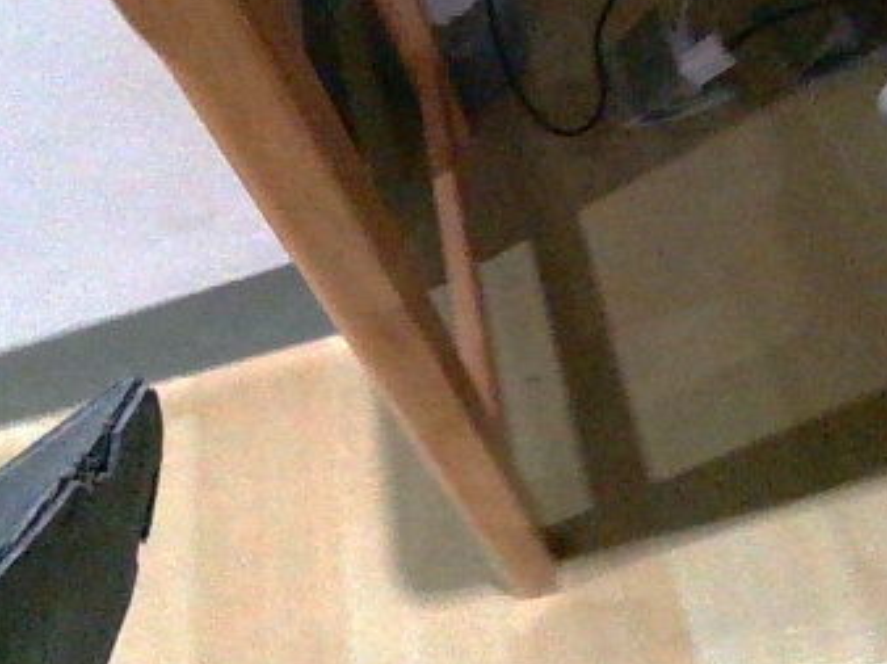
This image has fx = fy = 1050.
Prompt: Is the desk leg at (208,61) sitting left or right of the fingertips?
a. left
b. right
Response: a

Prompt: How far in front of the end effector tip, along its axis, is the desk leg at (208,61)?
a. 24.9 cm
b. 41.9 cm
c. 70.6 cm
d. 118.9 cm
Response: a

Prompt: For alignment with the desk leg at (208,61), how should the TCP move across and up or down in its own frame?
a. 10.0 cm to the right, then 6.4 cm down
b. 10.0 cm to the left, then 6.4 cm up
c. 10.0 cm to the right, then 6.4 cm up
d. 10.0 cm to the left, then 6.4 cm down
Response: d

